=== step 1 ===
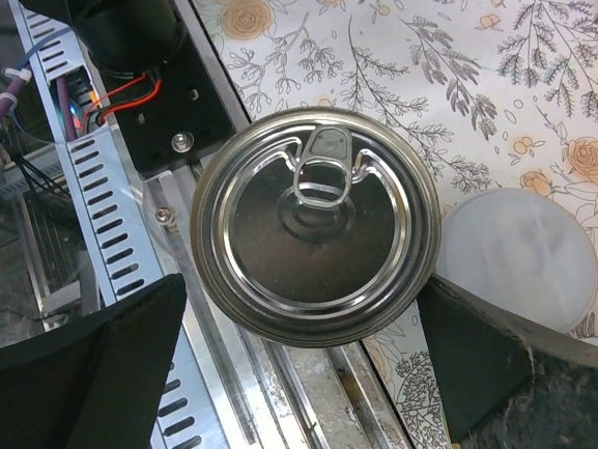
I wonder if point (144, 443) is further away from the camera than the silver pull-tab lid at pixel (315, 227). No.
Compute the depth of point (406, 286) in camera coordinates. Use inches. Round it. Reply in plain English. Roughly 5 inches.
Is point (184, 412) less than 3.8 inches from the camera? No.
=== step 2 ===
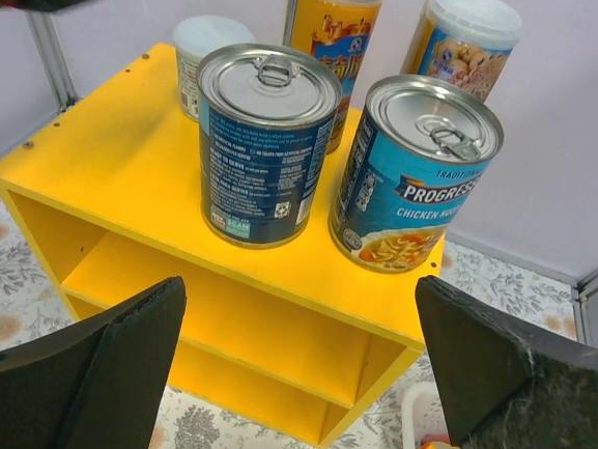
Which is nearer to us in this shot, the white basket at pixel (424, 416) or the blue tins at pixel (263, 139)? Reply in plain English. That's the blue tins.
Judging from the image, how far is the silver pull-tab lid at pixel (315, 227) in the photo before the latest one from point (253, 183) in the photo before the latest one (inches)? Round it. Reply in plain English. That's roughly 1 inch.
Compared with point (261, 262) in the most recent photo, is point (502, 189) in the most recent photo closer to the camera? No.
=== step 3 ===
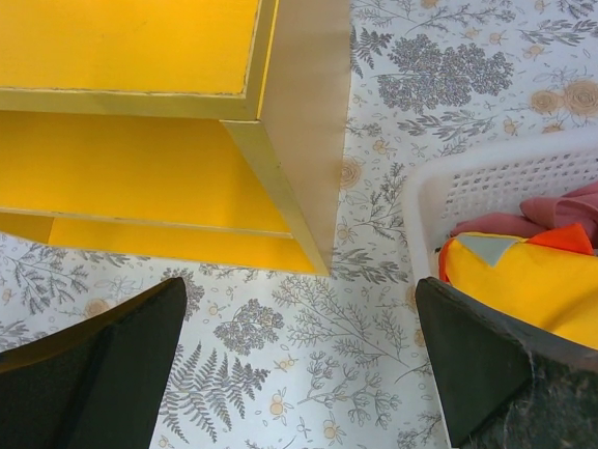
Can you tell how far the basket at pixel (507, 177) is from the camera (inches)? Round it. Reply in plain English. I'd say 14 inches.
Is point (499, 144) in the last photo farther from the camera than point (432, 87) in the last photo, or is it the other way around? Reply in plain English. Probably point (432, 87) in the last photo.
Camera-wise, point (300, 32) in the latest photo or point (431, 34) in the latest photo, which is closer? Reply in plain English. Should be point (300, 32) in the latest photo.
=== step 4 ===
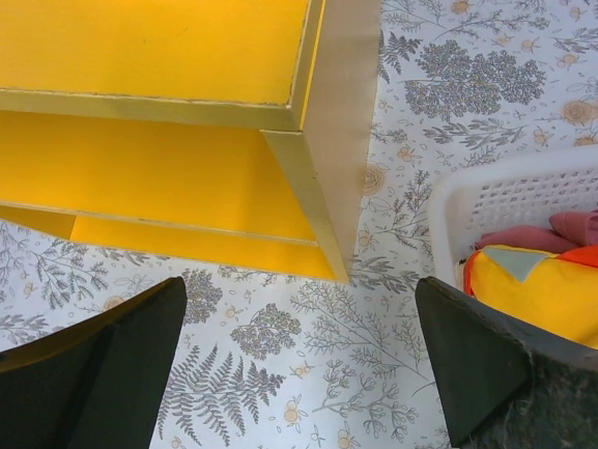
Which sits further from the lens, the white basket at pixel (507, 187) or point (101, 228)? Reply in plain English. point (101, 228)
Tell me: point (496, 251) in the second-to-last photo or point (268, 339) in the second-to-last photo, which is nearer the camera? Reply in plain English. Point (496, 251) in the second-to-last photo is nearer.
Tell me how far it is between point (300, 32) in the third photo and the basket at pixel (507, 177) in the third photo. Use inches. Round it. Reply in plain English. 11 inches
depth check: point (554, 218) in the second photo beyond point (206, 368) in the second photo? Yes.
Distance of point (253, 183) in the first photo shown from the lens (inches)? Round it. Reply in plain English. Somewhere near 5 inches.
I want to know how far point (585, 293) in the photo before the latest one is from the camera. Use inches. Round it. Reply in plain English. It's roughly 12 inches from the lens.
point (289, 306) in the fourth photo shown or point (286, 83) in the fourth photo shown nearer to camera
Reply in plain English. It's point (286, 83) in the fourth photo shown.
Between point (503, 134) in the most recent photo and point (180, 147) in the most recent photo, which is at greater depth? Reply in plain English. That's point (503, 134) in the most recent photo.
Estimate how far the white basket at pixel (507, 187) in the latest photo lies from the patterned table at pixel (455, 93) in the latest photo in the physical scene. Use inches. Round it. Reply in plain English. Straight line: 7 inches.
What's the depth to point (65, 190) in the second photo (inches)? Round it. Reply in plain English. 12 inches, roughly.
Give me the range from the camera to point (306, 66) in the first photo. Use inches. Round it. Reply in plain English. Somewhere near 11 inches.
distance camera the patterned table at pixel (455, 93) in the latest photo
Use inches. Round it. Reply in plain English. The depth is 18 inches.
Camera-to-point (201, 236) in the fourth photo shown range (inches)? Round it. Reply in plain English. Depth: 18 inches.
